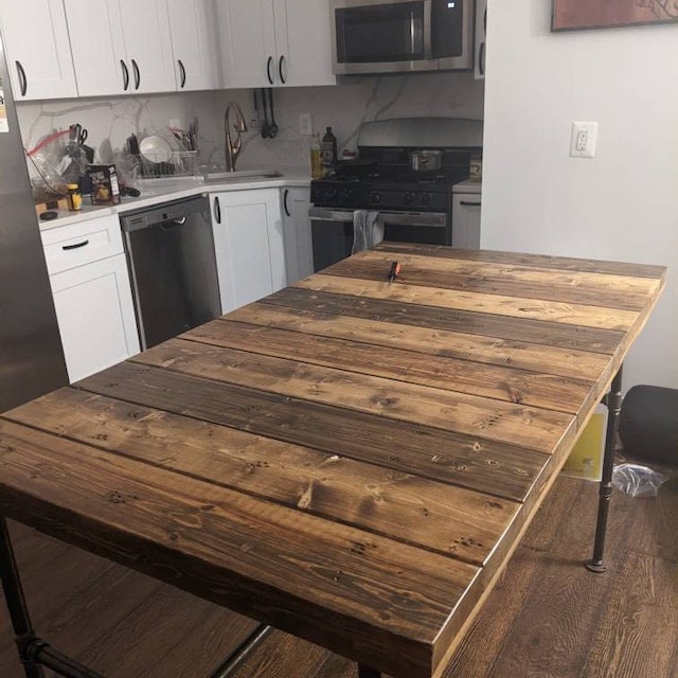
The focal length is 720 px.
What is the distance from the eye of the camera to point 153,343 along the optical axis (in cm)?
369

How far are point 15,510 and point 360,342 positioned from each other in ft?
2.45

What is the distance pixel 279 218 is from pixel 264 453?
123 inches

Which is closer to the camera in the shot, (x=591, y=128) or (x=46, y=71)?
(x=591, y=128)

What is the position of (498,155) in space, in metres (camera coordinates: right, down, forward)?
(0.63, -0.72, 2.83)

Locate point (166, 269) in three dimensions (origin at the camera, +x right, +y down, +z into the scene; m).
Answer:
(-0.87, -0.35, 3.65)

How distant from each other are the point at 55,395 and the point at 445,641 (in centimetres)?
90

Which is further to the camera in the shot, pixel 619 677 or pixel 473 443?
pixel 619 677

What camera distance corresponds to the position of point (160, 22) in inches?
148

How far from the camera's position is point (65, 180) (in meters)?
3.58

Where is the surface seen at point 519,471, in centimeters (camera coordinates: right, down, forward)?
(26, 19, 102)

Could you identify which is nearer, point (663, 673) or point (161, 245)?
point (663, 673)

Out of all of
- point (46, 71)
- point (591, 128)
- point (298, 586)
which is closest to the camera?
point (298, 586)

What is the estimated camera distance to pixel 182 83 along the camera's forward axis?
3967 millimetres

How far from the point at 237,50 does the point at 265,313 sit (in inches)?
112

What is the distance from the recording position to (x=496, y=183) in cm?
287

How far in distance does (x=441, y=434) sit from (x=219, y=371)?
49 cm

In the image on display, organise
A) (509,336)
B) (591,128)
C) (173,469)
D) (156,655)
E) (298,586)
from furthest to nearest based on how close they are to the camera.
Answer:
(591,128), (156,655), (509,336), (173,469), (298,586)

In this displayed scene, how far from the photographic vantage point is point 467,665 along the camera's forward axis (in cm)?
179

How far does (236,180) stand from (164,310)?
900 mm

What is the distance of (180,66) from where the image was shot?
394cm

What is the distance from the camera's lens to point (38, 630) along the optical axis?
1957mm

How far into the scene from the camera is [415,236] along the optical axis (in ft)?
11.9
